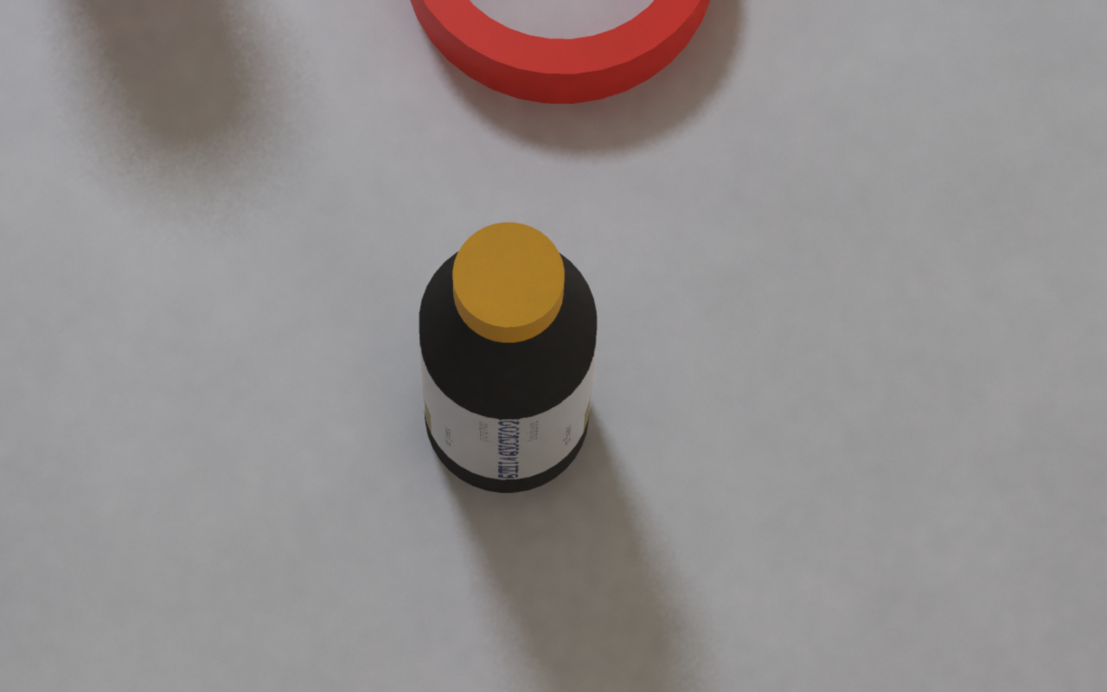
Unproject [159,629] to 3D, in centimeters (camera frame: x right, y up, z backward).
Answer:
(-11.7, -8.4, -100.9)

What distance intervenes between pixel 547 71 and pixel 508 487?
12.9cm

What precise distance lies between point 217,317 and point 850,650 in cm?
21.8

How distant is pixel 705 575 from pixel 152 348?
0.18 m

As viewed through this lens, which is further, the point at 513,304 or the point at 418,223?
the point at 418,223

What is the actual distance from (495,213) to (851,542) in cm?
15.0

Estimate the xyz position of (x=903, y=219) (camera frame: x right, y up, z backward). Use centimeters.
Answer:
(10.9, 3.9, -105.4)

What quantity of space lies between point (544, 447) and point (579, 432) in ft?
0.07

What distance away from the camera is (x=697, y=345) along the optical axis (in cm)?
104.0

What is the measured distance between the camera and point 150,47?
3.503ft

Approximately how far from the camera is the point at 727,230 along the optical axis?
1.05m

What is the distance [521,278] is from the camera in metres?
0.91

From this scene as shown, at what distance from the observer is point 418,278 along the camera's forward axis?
104.5 centimetres

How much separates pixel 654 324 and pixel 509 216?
0.06 meters

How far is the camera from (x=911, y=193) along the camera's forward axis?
1057 mm

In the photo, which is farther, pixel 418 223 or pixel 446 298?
pixel 418 223

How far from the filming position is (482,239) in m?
0.92

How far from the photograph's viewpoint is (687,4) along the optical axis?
1.05m

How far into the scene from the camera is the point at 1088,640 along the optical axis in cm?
101.3

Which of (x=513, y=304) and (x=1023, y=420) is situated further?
(x=1023, y=420)

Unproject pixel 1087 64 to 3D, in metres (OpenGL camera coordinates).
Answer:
(0.169, 0.089, -1.071)
